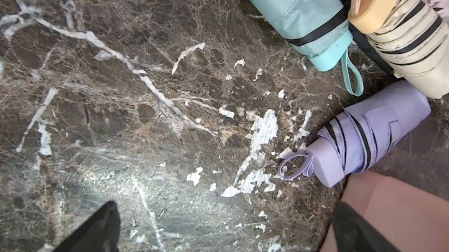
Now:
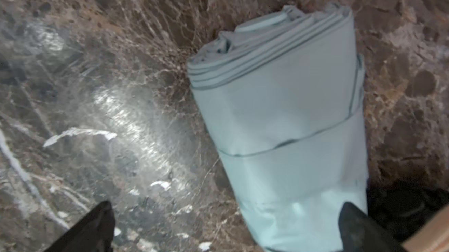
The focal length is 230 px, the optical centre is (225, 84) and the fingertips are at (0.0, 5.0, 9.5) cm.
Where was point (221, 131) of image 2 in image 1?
out of view
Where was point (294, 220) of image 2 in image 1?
[308, 5]
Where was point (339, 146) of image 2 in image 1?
out of view
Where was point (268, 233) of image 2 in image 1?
[301, 23]
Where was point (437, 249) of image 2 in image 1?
out of view
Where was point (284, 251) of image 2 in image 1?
[315, 30]
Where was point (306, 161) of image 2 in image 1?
out of view
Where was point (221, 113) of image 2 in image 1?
out of view
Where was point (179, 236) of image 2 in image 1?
[265, 95]
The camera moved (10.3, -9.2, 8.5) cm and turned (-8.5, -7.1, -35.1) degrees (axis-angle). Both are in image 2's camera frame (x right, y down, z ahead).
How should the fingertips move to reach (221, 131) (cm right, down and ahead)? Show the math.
In image 1: out of view, so can't triangulate
Depth ≈ 9.5 cm
Right of the camera = (x - centre x) * depth / focal length = (221 - 225) * 9.5 / 230 = -0.2 cm
Down from the camera = (y - centre y) * depth / focal length = (131 - 84) * 9.5 / 230 = 1.9 cm
Offset = (right, down, depth) - fingertips = (-0.2, 1.9, 9.5) - (0.0, 5.0, 9.5) = (-0.2, -3.1, 0.0) cm
Would the fingertips close on that exact spot? no
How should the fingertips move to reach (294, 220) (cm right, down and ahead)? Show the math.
In image 1: (308, 5)
Lens distortion: small, but non-square pixels can throw off triangulation
Depth ≈ 10.9 cm
Right of the camera ≈ 3.3 cm
Down from the camera ≈ 6.1 cm
Offset = (right, down, depth) - fingertips = (3.3, 6.1, 10.9) - (0.0, 5.0, 9.5) = (3.3, 1.1, 1.4) cm
Would the fingertips close on that exact spot? maybe
